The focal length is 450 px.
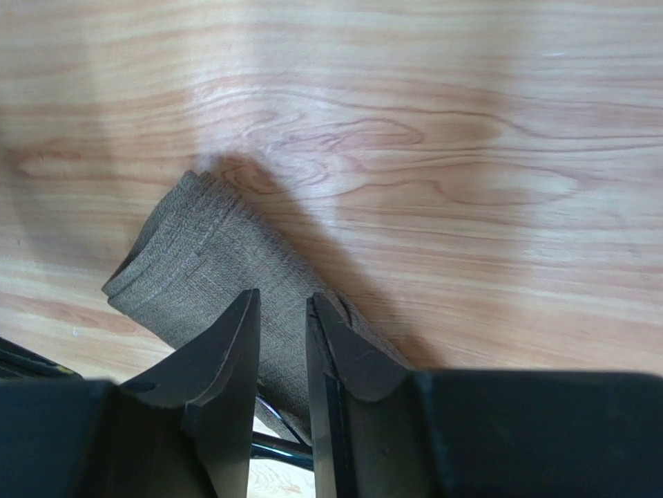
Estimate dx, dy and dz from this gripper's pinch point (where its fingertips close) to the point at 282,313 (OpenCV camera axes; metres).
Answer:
(-0.004, 0.011, 0.041)

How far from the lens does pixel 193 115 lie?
7.04 inches

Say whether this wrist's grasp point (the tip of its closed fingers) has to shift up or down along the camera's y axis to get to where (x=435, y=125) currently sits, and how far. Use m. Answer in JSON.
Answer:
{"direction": "up", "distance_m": 0.059}

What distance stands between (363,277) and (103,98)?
139 millimetres

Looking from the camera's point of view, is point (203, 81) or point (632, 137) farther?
point (203, 81)

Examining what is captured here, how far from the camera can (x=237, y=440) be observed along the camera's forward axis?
88 mm

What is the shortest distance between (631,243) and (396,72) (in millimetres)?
95

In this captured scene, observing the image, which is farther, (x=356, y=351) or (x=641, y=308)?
(x=641, y=308)

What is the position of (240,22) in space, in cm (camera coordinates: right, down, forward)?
(-3.3, -8.2, 15.8)

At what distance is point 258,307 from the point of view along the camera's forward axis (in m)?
0.146

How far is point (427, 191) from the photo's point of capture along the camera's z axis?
0.167m

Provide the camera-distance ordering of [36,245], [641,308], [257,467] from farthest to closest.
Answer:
[257,467] → [36,245] → [641,308]

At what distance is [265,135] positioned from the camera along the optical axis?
0.572 feet

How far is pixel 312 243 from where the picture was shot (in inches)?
7.44

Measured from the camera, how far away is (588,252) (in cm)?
16.1

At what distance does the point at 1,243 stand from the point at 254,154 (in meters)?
0.186

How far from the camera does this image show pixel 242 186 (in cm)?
18.7

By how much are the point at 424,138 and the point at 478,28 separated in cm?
3.7

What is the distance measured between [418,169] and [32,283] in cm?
23.8

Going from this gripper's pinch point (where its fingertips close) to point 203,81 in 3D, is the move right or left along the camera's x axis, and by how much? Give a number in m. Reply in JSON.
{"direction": "left", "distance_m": 0.034}

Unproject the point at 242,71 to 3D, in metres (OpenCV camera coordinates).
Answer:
(-0.034, -0.067, 0.166)

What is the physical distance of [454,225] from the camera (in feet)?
0.556

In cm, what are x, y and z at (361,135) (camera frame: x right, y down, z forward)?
(1.0, -4.1, 16.4)

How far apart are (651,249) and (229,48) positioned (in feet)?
0.527

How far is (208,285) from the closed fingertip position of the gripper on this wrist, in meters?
0.053

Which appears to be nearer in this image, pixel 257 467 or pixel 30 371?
pixel 30 371

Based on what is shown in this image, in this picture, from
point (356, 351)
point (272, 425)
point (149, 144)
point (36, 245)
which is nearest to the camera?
point (356, 351)
